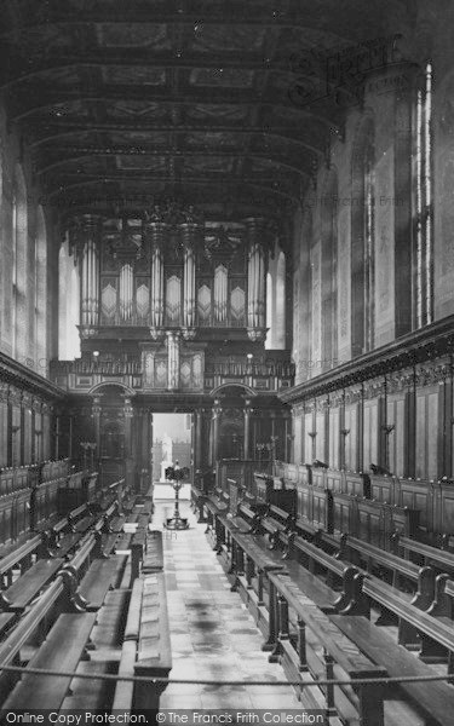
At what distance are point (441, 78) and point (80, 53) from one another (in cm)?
806

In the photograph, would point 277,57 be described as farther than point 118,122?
No

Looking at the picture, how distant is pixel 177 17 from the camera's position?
54.2 feet

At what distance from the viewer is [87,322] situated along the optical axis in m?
28.7

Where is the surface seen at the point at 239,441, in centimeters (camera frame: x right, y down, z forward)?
(38, 248, 2753)

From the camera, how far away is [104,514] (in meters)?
13.5

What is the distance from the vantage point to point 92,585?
26.6 feet

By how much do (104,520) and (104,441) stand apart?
14.3 metres

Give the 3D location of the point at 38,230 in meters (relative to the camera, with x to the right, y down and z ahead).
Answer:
(-5.82, -4.08, 26.72)

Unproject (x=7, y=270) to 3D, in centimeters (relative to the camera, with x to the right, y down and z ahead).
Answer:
(-504, -213, 1994)

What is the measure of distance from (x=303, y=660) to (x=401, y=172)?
1137cm

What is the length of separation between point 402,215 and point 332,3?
422 centimetres

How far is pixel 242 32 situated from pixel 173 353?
12276 millimetres

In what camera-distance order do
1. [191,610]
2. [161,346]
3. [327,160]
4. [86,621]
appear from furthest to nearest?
[161,346] → [327,160] → [191,610] → [86,621]

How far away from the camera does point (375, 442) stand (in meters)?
16.8

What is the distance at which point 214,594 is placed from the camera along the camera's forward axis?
36.3ft

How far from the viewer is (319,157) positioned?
931 inches

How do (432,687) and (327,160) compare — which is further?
(327,160)

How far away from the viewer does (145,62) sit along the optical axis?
1853 cm

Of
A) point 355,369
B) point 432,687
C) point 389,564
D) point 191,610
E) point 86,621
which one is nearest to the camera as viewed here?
point 432,687

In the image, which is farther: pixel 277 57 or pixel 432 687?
pixel 277 57

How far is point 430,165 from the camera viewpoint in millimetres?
15625

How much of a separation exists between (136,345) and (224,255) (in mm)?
4338
